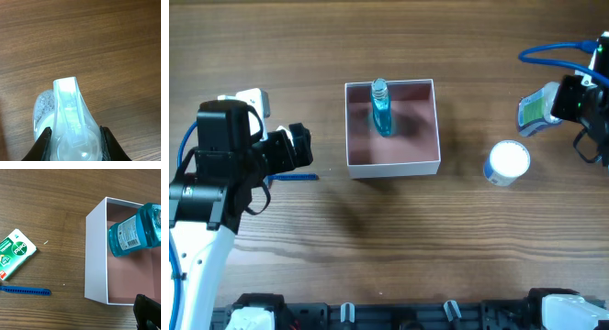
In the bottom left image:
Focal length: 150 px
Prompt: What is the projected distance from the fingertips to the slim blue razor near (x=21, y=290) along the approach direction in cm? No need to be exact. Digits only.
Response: 15

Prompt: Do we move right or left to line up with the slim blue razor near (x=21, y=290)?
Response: left

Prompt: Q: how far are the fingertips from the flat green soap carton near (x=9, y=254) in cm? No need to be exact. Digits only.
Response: 20

